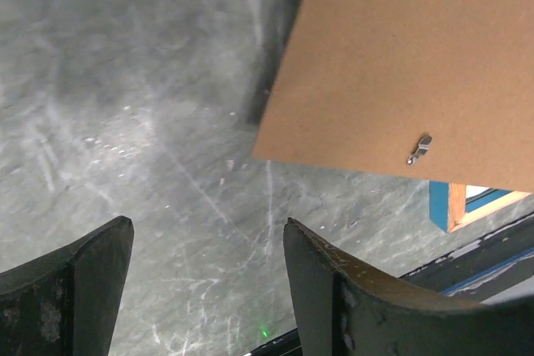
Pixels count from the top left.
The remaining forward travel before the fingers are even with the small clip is 78 millimetres.
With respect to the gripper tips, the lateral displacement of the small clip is 133 millimetres right.
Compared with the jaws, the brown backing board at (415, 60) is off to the right.
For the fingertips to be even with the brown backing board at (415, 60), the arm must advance 90 millimetres.
